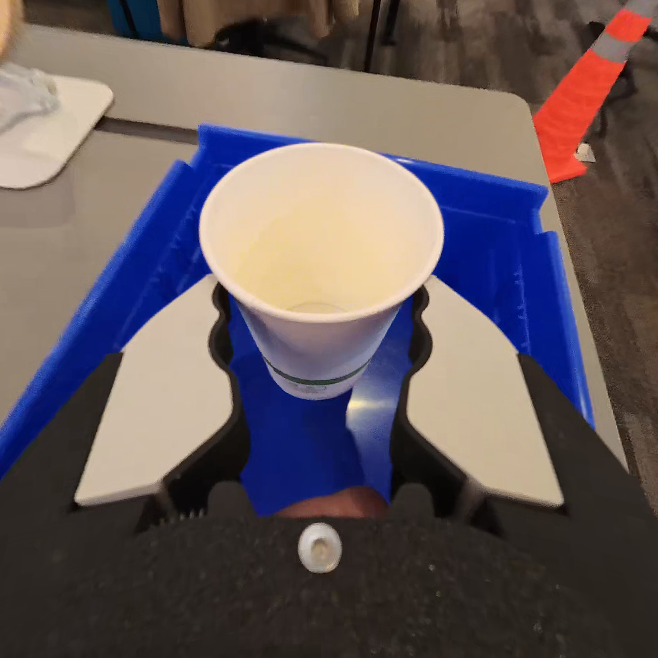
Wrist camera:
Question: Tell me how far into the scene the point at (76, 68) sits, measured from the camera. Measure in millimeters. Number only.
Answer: 384

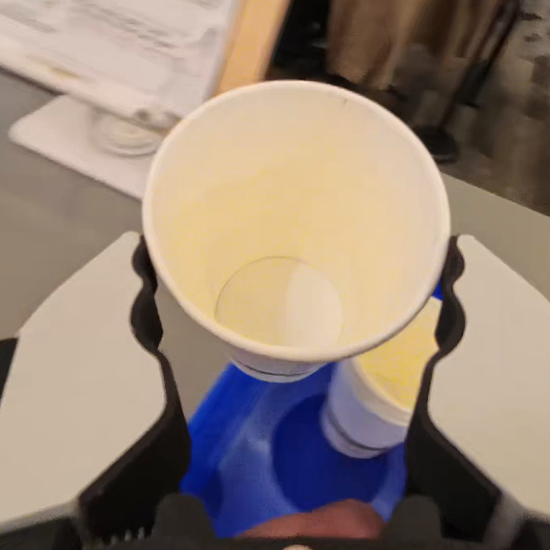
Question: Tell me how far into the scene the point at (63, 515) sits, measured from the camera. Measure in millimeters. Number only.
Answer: 62

